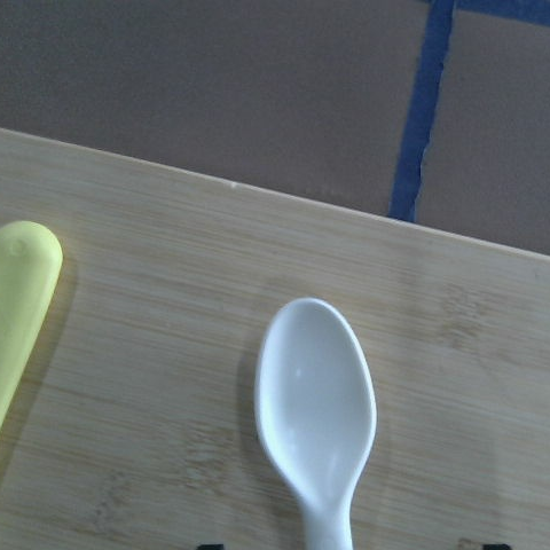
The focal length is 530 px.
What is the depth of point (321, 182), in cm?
18.2
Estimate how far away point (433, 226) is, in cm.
18.0
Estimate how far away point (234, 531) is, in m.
0.152
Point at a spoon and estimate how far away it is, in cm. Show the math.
Pixel: (313, 392)
Endpoints: (257, 423), (375, 423)
Size in pixels = 375 - 257 = 118 px
Real size ≈ 3.4 cm
Distance = focal length × real size / size in pixels = 530 × 3.4 / 118 = 15.3 cm
